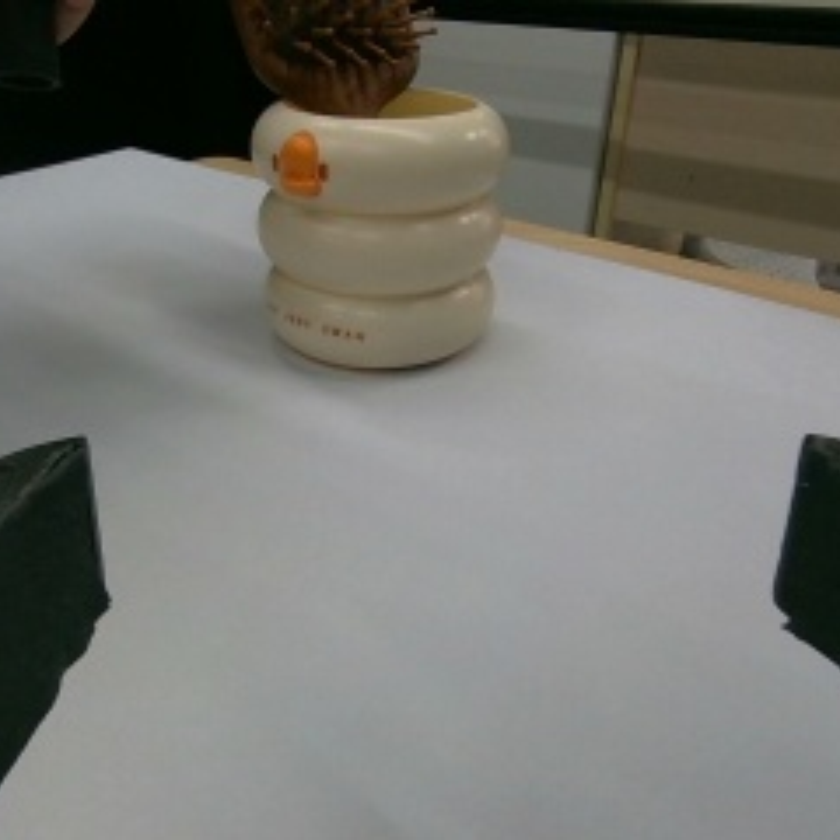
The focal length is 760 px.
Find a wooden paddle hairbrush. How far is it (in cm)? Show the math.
Position in the image: (330, 47)
Edge pixels: (250, 57), (418, 57)
Size in pixels = 418 - 250 = 168 px
True size ≈ 6.9 cm
Distance from the camera = focal length * true size / size in pixels = 760 * 6.9 / 168 = 31.2 cm
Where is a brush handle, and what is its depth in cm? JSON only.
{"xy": [33, 47], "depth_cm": 28.0}
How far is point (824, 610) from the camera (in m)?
0.088
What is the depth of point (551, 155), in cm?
146.8
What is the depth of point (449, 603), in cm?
20.7
